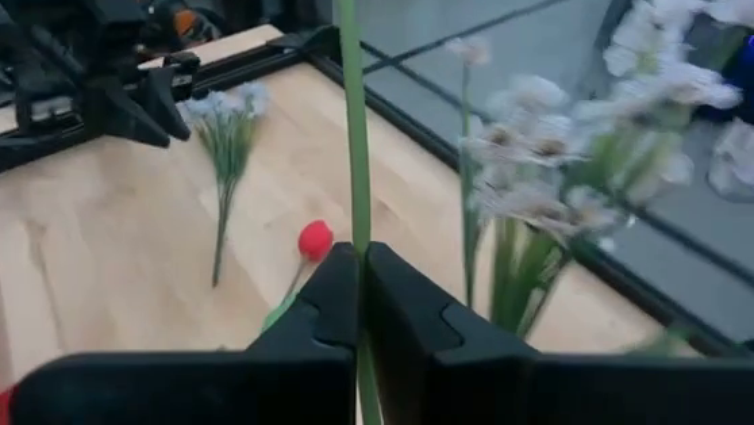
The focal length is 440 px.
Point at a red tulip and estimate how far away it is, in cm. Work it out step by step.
Position in the image: (316, 236)
Edge pixels: (301, 256), (329, 228)
Apparent span = √((329 − 301)² + (256 − 228)²) = 40 px
Real span ≈ 4.3 cm
Distance from the camera = focal length × real span ÷ apparent span = 440 × 4.3 ÷ 40 = 47.3 cm
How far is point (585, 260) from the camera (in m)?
0.470
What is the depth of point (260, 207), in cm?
55.0
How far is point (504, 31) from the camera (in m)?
2.810
